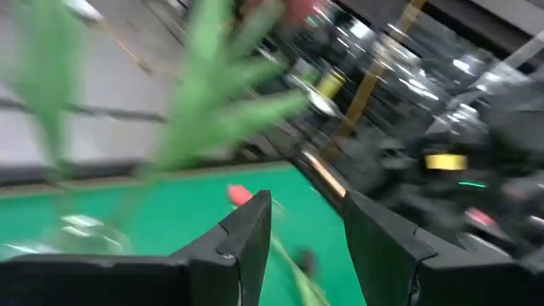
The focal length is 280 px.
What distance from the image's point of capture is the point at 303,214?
0.619 meters

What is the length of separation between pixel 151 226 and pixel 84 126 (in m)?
1.528

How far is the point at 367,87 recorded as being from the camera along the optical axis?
326.6 centimetres

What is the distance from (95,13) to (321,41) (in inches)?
95.04

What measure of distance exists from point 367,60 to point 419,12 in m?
0.693

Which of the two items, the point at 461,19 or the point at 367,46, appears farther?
the point at 367,46

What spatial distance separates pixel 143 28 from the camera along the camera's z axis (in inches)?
122.77

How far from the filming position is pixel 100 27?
8.287 ft

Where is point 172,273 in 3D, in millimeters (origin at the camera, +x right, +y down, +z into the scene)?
(-13, 15, 35)

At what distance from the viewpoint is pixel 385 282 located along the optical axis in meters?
0.071

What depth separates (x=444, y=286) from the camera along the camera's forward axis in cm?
4.9

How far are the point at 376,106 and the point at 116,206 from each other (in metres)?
3.321

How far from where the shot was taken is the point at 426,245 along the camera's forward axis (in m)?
0.064

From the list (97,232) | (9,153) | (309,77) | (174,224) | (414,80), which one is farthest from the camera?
(414,80)

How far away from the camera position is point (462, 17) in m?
2.542

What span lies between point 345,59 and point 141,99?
2.361 m

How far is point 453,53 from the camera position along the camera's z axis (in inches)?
110.89

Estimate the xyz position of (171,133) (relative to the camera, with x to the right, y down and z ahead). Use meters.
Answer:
(-0.054, -0.012, 0.145)

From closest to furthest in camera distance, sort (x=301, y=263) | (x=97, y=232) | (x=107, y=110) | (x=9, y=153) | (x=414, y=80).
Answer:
(x=97, y=232)
(x=301, y=263)
(x=9, y=153)
(x=107, y=110)
(x=414, y=80)

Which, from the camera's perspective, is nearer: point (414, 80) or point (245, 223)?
point (245, 223)

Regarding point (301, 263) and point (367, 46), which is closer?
point (301, 263)

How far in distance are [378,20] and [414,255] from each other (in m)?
3.541

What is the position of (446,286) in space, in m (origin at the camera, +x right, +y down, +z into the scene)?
(0.030, 0.023, 0.048)
